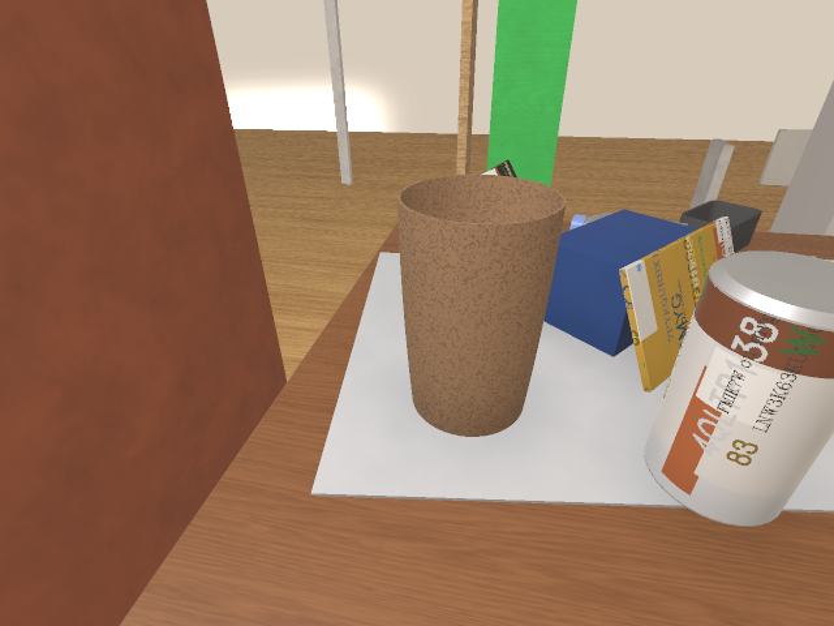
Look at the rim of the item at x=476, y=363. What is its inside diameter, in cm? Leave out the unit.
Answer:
8.3
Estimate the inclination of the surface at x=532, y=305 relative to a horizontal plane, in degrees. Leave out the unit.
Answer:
88
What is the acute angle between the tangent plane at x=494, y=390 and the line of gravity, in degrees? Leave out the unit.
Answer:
3
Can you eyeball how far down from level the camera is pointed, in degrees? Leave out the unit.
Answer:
31
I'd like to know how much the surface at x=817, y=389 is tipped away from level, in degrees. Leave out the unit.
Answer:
90
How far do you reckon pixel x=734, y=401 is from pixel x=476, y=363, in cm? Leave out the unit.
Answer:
11.5
